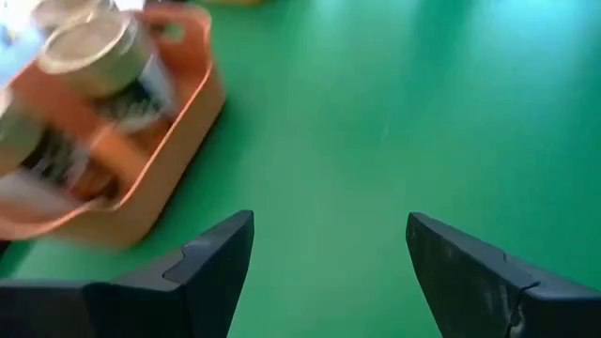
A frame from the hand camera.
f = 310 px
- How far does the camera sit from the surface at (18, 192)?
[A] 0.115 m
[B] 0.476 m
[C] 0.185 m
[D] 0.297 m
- C
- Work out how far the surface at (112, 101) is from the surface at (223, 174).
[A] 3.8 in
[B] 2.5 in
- A
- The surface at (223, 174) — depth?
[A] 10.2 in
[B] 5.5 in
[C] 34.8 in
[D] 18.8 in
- A
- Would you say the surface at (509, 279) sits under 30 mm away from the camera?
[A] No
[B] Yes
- A
